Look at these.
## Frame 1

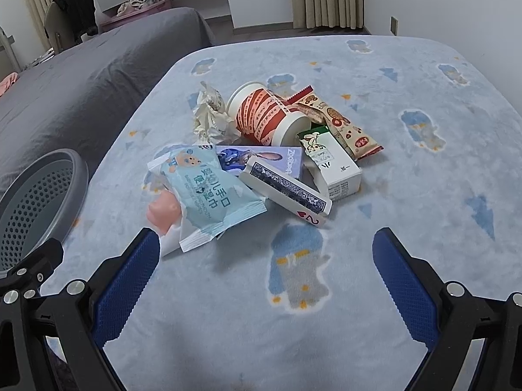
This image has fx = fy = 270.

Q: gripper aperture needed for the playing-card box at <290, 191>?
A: 1.1 in
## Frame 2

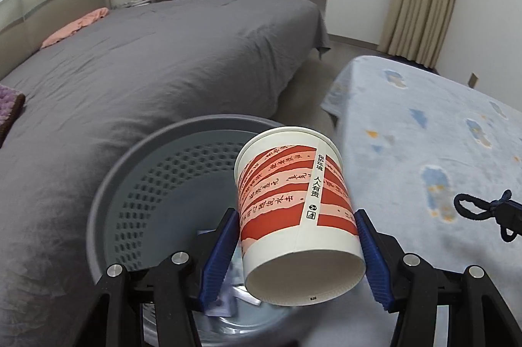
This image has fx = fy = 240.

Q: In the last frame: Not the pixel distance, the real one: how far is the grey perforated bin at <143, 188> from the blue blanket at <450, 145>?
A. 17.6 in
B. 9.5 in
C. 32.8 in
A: A
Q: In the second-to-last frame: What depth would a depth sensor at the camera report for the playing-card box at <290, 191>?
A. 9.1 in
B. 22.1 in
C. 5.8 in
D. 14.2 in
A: A
